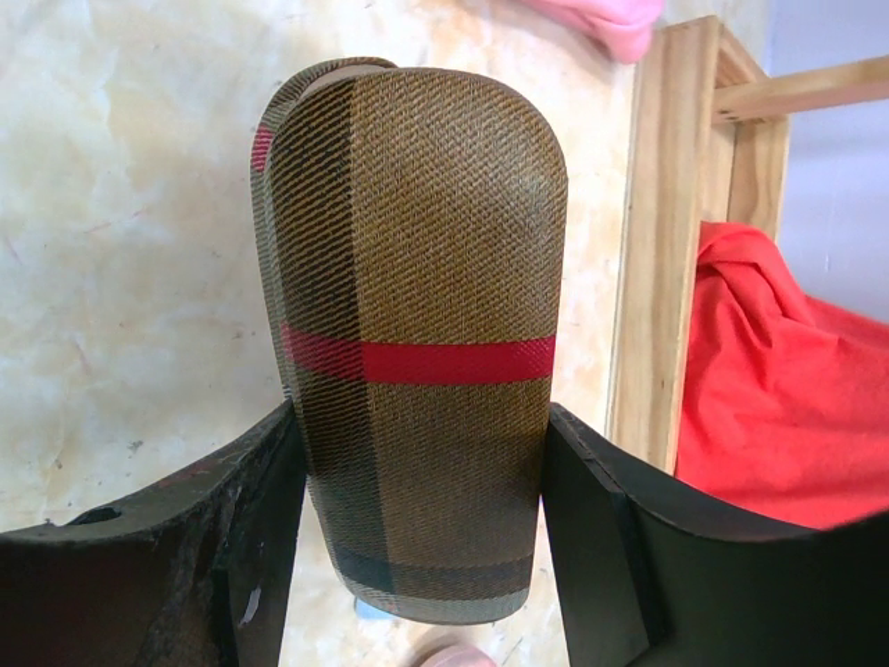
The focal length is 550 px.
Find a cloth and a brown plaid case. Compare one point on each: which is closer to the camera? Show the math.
Cloth: at (785, 403), depth ~ 43.7 cm
Brown plaid case: at (411, 186), depth ~ 9.4 cm
Compare the depths: 9.4 < 43.7
Closer: brown plaid case
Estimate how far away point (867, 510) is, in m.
0.38
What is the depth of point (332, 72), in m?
0.10
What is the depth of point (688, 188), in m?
0.38
